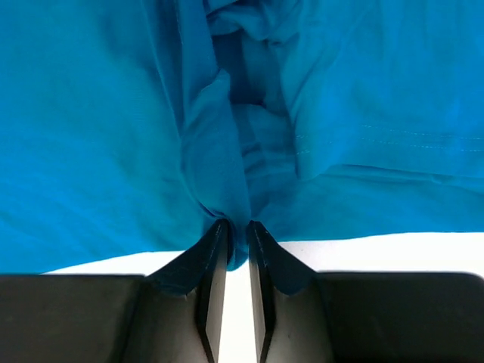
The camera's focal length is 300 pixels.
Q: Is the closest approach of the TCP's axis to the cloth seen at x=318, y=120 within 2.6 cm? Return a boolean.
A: false
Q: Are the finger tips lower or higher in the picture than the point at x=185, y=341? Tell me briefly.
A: In the picture, the finger tips appear higher than the point at x=185, y=341.
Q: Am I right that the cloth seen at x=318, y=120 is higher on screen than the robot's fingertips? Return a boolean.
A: True.
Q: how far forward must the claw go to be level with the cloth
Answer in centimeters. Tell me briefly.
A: The cloth is 2.9 cm ahead.
